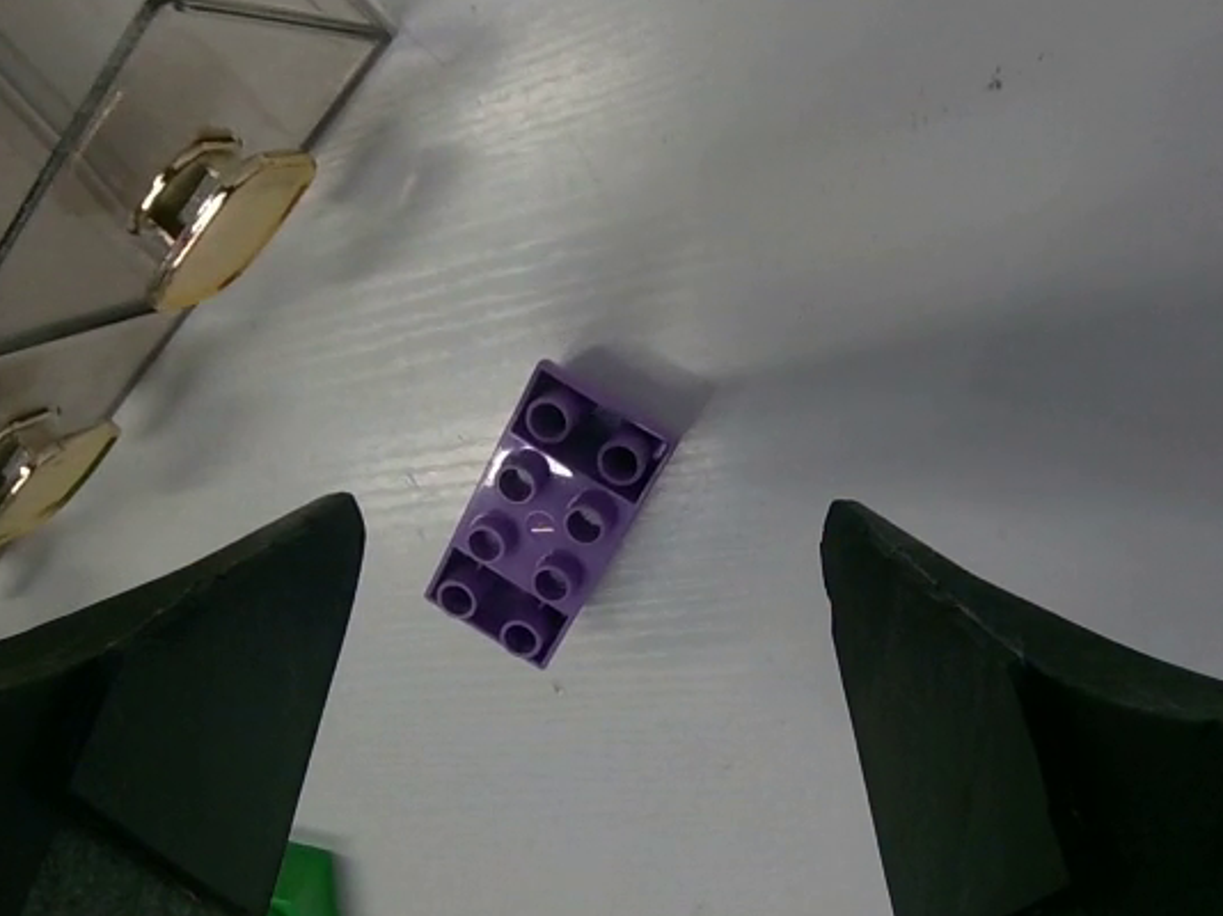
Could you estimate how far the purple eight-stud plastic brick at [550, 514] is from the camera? Approx. 18.7 cm
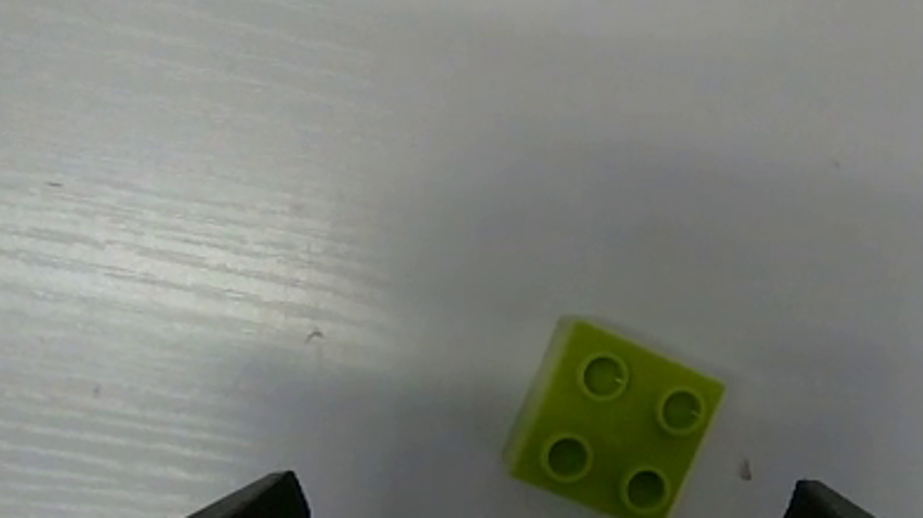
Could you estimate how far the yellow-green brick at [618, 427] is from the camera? Approx. 17.4 cm
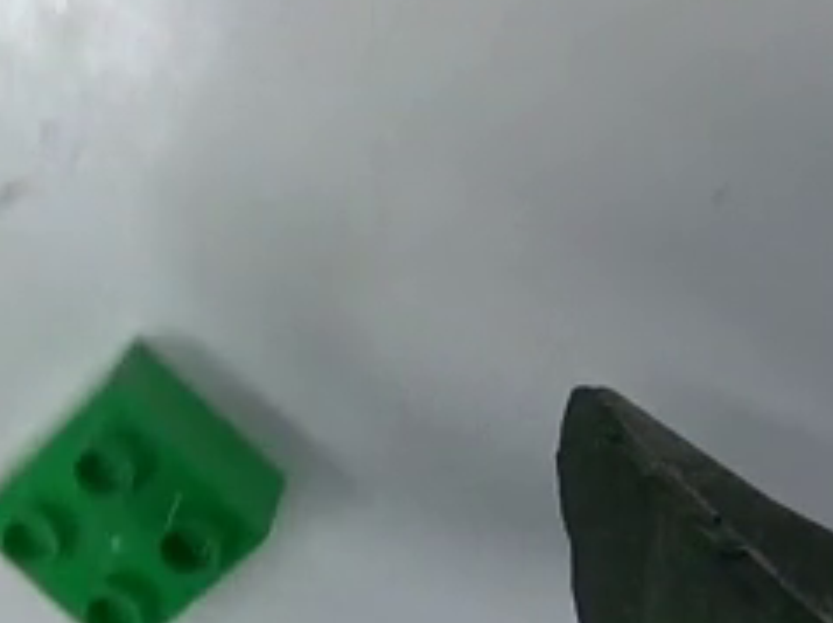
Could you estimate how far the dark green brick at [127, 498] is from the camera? Approx. 19.2 cm
